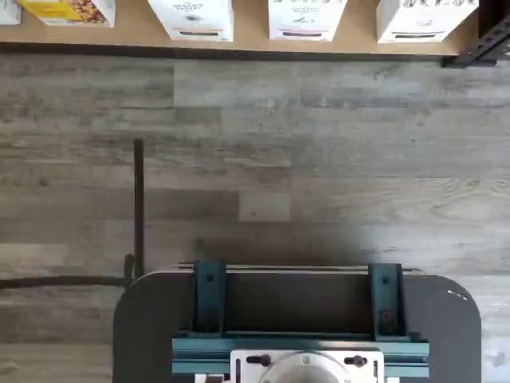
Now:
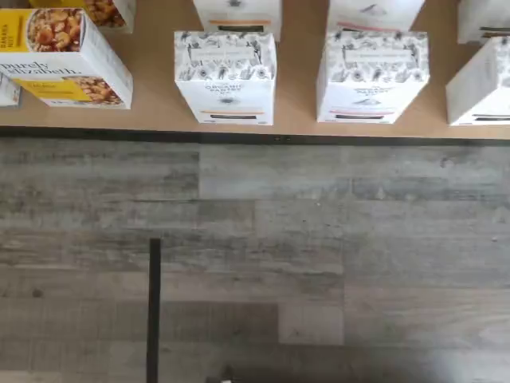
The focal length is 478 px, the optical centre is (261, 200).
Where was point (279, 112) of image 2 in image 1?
[238, 30]
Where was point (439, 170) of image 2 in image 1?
[372, 82]
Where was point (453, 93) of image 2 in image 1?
[379, 14]
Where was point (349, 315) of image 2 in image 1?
[295, 199]
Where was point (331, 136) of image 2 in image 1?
[281, 51]
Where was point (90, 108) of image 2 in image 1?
[80, 26]
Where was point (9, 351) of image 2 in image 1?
[23, 228]
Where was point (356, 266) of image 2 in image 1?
[302, 160]
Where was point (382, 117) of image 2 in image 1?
[320, 35]
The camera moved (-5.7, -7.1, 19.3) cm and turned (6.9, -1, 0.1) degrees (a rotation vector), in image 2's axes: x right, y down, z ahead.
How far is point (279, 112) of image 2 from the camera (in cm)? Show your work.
Same point in image 1: (238, 30)
Lens distortion: small
Without the rotation = (238, 30) rotated by (-6.9, 1, -0.1) degrees = (247, 93)
Disparity in x = 247 − 279 = -32 px
Pixels from centre = 247 − 261 = -14 px
Depth = (focal length × move right − pixels from centre × move ahead) ÷ disparity = (478 × (-5.7) − (-14) × 19.3) ÷ (-32) = (-2724.6 − (-270.2)) ÷ (-32) = -2454.4 ÷ (-32) = 76.7 cm
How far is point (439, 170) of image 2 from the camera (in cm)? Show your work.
Same point in image 1: (372, 82)
Lens distortion: small
Without the rotation = (372, 82) rotated by (-6.9, 1, -0.1) degrees = (378, 141)
Disparity in x = 378 − 439 = -61 px
Pixels from centre = 378 − 261 = 117 px
Depth = (focal length × move right − pixels from centre × move ahead) ÷ disparity = (478 × (-5.7) − 117 × 19.3) ÷ (-61) = (-2724.6 − 2258.1) ÷ (-61) = -4982.7 ÷ (-61) = 81.7 cm
